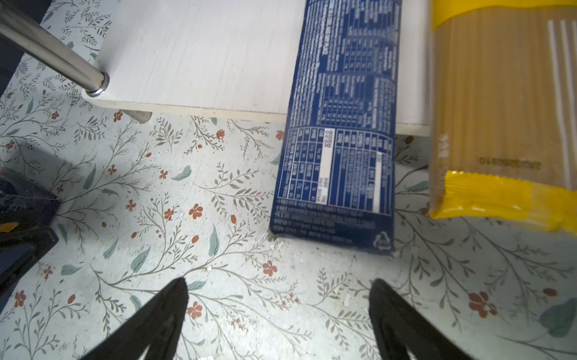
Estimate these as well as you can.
lateral move to align with the white shelf board near column 203, row 58: 8 centimetres left
the white shelf board near column 203, row 58 approach-axis distance ahead of gripper: 17 centimetres
Wrist image vertical direction from the gripper axis for the white shelf board near column 203, row 58: Up
